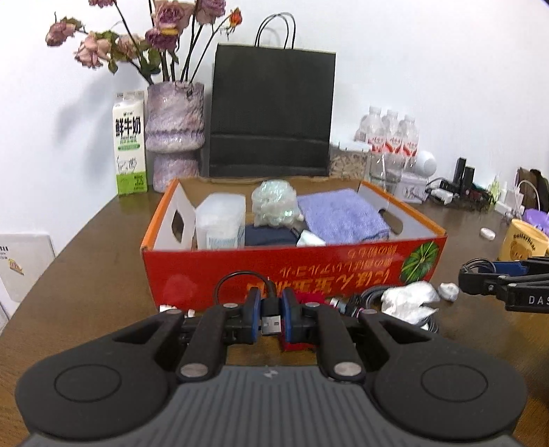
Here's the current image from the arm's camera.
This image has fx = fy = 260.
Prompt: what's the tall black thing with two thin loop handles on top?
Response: it's a black paper bag standing upright.

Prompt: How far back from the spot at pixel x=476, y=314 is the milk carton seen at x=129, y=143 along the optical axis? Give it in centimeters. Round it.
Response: 26cm

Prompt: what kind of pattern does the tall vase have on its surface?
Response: marbled, pinkish-grey and white

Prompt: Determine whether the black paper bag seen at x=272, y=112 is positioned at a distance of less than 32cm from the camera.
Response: no

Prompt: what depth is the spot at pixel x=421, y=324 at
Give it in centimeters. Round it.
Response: 21cm

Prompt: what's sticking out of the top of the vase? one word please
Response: flowers

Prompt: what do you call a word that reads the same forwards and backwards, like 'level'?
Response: it's called a palindrome.

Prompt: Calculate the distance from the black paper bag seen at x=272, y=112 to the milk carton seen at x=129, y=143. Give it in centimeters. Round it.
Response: 32cm

